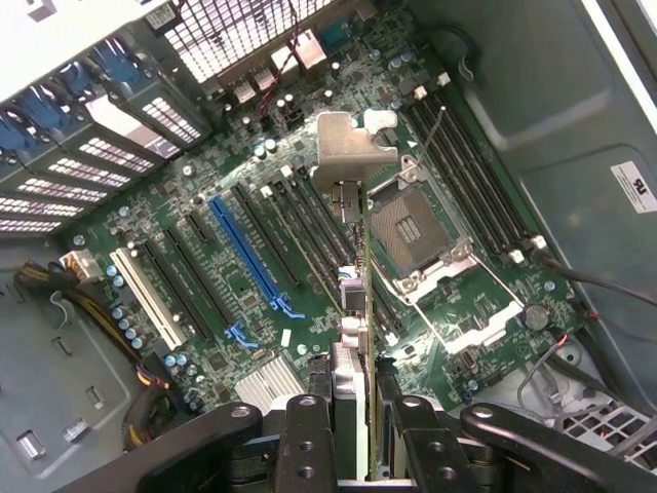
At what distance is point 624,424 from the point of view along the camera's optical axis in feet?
0.98

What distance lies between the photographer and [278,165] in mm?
312

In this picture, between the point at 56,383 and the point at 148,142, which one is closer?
the point at 56,383

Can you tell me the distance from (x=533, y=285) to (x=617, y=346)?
0.269ft

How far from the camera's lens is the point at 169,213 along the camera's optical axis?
12.27 inches

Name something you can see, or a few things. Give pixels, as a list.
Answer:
- gpu (365, 257)

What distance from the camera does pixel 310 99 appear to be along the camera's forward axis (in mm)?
311

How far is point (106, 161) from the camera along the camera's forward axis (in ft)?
0.82

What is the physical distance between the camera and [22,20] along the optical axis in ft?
0.99

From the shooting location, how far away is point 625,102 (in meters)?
0.19

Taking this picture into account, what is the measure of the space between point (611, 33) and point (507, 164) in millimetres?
148

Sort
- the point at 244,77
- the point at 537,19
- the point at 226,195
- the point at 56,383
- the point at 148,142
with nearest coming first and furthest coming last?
the point at 537,19 < the point at 56,383 < the point at 148,142 < the point at 244,77 < the point at 226,195

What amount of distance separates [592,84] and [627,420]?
0.827ft

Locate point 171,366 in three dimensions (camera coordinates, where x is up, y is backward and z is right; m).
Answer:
(-0.089, -0.312, -0.121)

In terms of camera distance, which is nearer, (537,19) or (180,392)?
(537,19)

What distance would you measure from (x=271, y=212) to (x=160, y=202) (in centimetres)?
8.6

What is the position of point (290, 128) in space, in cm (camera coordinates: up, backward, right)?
(9.4, -31.1, -2.9)

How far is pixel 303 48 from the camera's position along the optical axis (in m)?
0.28
